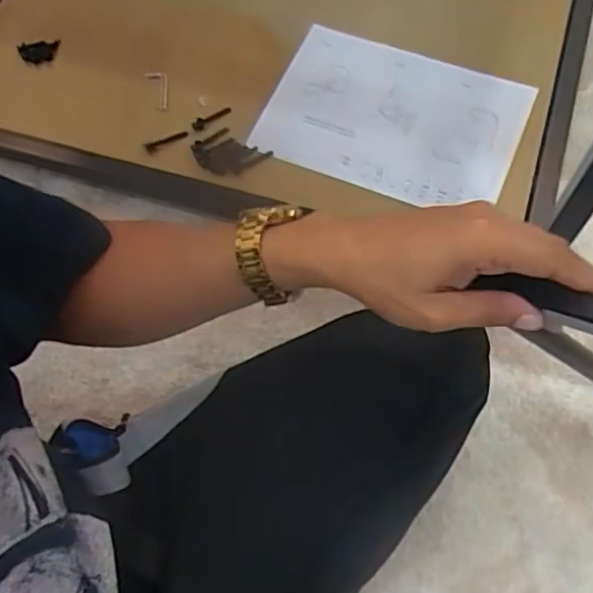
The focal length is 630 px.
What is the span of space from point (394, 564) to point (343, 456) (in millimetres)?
199

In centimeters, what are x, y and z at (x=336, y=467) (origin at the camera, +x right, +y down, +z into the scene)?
(3.1, 13.5, 49.3)

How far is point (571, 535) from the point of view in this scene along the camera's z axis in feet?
2.011

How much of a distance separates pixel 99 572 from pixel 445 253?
11.84 inches

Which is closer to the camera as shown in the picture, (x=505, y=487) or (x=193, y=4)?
(x=505, y=487)

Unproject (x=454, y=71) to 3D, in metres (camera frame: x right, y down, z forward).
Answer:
(0.191, -0.274, 0.760)

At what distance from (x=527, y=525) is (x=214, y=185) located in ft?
1.620

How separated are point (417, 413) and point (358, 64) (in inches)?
18.51

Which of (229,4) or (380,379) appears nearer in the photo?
(380,379)

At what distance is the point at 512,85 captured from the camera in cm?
75.1

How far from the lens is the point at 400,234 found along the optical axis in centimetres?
35.2

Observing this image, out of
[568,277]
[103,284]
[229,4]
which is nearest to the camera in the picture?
[568,277]

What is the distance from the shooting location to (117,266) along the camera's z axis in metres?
0.426

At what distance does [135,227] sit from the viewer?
433 millimetres

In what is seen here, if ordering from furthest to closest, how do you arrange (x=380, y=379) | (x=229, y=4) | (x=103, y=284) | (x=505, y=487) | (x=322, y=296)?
1. (x=229, y=4)
2. (x=322, y=296)
3. (x=505, y=487)
4. (x=380, y=379)
5. (x=103, y=284)

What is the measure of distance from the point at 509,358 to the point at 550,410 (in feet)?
0.223

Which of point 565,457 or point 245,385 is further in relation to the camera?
point 565,457

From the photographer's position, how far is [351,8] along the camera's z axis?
2.556 feet

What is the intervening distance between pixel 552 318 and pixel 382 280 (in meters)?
0.095

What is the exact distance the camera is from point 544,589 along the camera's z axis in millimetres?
591

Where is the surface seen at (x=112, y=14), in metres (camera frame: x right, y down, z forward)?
(-0.245, -0.375, 0.832)

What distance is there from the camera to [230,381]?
55.5 cm

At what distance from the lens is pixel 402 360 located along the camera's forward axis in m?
0.502
